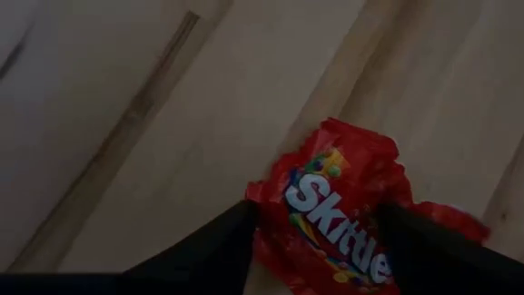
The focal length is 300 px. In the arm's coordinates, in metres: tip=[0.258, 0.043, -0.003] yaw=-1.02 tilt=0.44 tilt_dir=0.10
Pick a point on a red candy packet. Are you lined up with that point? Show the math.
Red candy packet: pixel (338, 177)
Where the gripper would land: (319, 217)
Error right in the image: about 0.001 m
Error up in the image: about 0.015 m
Image right, in the arm's axes = (cos(yaw), sin(yaw)) = (cos(-1.02), sin(-1.02)) = (0.523, -0.852)
Image up, in the arm's axes = (-sin(yaw), cos(yaw)) = (0.852, 0.523)
Move = error right * image right + error up * image up = 0.001 * (0.523, -0.852) + 0.015 * (0.852, 0.523) = (0.013, 0.007) m
Goal = tip + move = (0.258, 0.043) + (0.013, 0.007) = (0.271, 0.050) m
Distance to move = sqrt(0.013^2 + 0.007^2) = 0.015 m
Lined up (within 0.02 m)? 0.015 < 0.02, so yes
